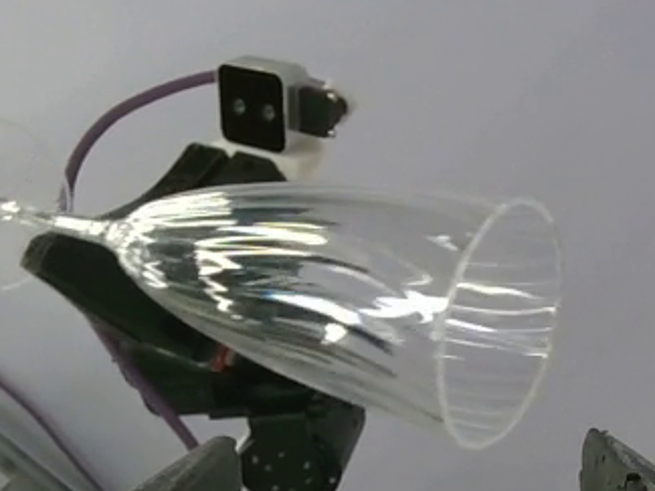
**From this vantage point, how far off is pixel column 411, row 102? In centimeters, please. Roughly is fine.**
76 cm

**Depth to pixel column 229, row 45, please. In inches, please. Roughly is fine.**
30 in

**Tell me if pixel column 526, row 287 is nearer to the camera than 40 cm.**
yep

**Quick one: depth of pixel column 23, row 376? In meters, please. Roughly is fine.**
0.89 m

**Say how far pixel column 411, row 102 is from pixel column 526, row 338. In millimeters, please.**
612 mm

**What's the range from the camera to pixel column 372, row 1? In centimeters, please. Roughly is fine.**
74 cm

